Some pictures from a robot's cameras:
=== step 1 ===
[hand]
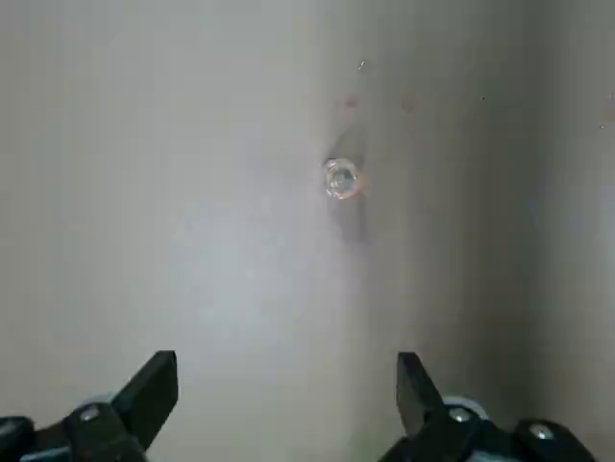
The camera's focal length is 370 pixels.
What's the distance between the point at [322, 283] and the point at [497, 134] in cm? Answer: 34
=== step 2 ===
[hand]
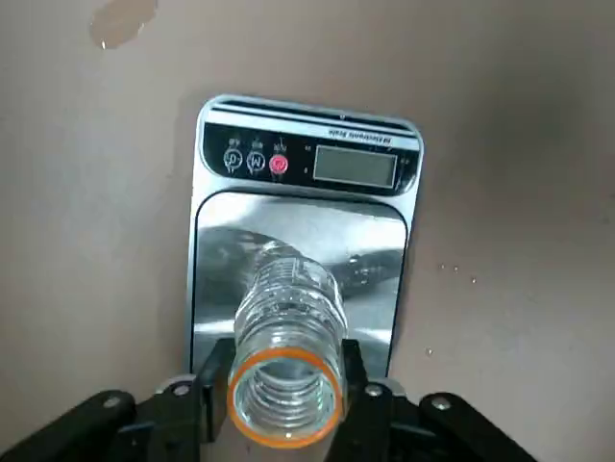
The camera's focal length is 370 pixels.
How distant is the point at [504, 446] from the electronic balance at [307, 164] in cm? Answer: 19
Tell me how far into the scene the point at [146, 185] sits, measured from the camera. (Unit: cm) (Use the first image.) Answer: 55
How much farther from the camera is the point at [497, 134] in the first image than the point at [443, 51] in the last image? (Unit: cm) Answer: 29
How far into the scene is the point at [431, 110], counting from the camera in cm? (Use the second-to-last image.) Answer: 54
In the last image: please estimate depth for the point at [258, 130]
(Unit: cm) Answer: 23
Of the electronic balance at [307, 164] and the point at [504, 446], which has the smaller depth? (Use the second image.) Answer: point at [504, 446]
